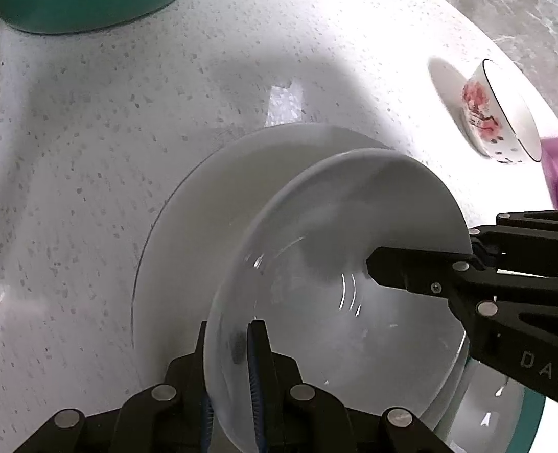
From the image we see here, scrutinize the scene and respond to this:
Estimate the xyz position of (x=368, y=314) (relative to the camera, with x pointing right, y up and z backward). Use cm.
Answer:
(4.5, -4.2, -14.7)

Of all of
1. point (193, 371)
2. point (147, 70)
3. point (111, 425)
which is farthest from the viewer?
point (147, 70)

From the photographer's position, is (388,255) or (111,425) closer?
(111,425)

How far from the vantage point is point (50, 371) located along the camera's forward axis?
0.116 metres

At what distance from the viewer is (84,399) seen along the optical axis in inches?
4.72

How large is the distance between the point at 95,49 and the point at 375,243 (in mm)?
209

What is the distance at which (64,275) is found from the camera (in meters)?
0.131

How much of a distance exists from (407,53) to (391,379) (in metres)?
0.303

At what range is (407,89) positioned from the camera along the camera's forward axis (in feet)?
0.836

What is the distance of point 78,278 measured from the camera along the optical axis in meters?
0.133

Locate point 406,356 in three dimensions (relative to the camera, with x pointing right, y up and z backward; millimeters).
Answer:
(68, -64, -142)

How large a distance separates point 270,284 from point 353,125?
0.473ft

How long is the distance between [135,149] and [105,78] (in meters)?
0.058

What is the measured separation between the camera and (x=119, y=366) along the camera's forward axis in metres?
0.132

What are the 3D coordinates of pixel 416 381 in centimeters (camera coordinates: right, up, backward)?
(7.6, -7.8, -13.9)

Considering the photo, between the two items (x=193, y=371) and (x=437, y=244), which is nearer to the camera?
(x=193, y=371)

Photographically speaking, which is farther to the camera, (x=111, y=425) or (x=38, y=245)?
(x=38, y=245)

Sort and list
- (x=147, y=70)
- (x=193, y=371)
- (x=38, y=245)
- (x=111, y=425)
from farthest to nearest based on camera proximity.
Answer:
(x=147, y=70), (x=38, y=245), (x=193, y=371), (x=111, y=425)

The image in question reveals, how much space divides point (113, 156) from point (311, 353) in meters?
0.146

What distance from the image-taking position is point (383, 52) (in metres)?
0.256

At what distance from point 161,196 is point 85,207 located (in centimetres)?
4.2

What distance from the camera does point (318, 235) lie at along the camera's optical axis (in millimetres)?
138

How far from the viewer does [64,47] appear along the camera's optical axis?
15.1 cm
